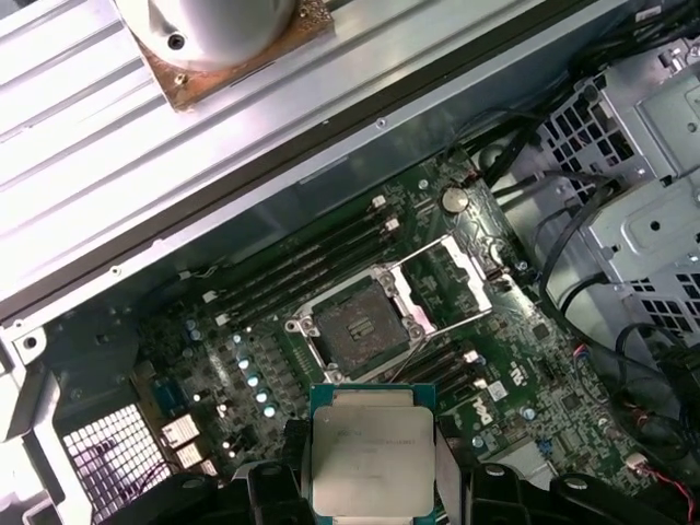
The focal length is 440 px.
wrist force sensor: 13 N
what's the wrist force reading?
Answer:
The wrist force sensor reads 13 N.
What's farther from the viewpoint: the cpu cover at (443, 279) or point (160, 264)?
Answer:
The cpu cover at (443, 279) sits farther back.
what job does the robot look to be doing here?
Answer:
It looks to be installing or removing a CPU on a computer motherboard.
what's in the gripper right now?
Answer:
a CPU
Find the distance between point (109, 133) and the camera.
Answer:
Roughly 0.368 m.
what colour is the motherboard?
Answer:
The motherboard is green.
